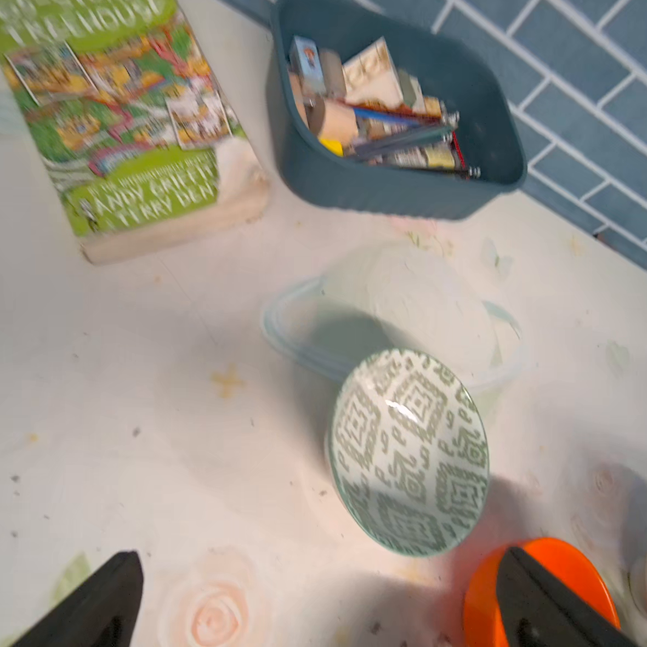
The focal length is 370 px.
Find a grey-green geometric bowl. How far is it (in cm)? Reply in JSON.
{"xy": [407, 452], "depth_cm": 27.4}
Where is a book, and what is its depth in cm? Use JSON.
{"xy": [151, 166], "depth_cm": 24.3}
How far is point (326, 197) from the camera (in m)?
0.311
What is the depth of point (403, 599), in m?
0.258
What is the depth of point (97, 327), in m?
0.231
